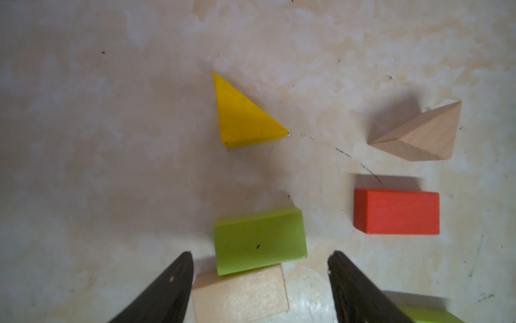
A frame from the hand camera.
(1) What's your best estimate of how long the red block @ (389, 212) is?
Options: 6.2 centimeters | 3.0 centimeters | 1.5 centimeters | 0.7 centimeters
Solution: 6.2 centimeters
